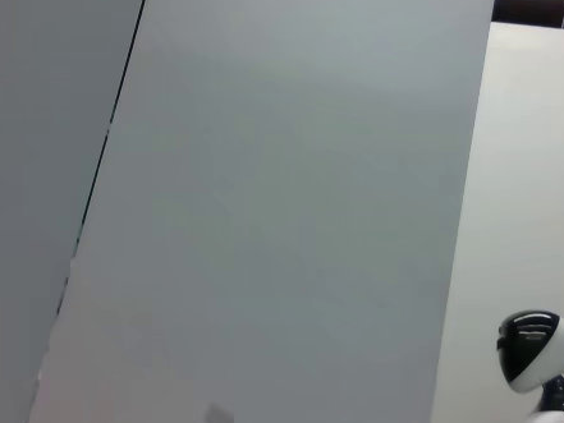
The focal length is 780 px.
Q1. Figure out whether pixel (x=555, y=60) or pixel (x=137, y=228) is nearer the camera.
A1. pixel (x=137, y=228)

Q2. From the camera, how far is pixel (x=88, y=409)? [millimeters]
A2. 797mm

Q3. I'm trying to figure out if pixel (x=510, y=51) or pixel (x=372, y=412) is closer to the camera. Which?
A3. pixel (x=372, y=412)

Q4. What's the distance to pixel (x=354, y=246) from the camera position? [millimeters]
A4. 826mm

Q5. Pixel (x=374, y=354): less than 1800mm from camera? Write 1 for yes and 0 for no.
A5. 1

